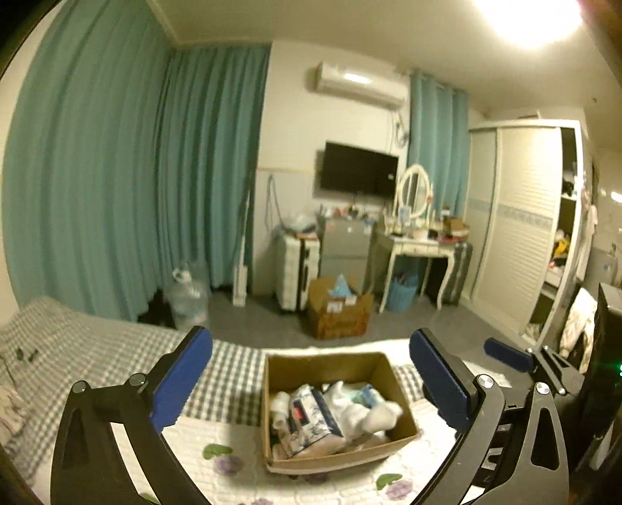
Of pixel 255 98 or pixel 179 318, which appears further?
pixel 255 98

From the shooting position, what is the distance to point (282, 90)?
1.721 meters

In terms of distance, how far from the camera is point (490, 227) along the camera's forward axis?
1923 mm

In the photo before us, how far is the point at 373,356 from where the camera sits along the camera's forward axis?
40.9 centimetres

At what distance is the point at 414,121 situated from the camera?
76.20 inches

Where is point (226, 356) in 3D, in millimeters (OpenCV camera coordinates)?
(-178, 206, 471)

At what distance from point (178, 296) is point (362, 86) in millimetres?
2229

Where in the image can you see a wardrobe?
[521, 225]

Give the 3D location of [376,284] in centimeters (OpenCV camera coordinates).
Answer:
(66.0, 22.1, 228.1)

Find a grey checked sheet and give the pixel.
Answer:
[97,342]

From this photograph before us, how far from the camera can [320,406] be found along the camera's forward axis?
1.017 ft

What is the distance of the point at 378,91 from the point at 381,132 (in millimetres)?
420

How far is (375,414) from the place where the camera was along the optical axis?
288mm

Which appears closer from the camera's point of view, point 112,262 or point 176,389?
point 176,389

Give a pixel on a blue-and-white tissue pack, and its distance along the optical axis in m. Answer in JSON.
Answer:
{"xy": [311, 422], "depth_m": 0.280}

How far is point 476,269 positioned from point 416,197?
3.358 ft

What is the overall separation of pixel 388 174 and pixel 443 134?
87.1 centimetres

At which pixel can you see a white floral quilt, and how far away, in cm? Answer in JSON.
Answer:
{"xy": [233, 451], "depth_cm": 28.1}

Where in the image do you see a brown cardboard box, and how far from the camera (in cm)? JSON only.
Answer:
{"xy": [331, 367], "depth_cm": 40.4}

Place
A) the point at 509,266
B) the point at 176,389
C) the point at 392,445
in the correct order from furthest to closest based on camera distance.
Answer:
the point at 509,266 → the point at 392,445 → the point at 176,389

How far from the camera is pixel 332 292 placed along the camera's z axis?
68.30 inches

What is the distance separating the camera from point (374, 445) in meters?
0.290
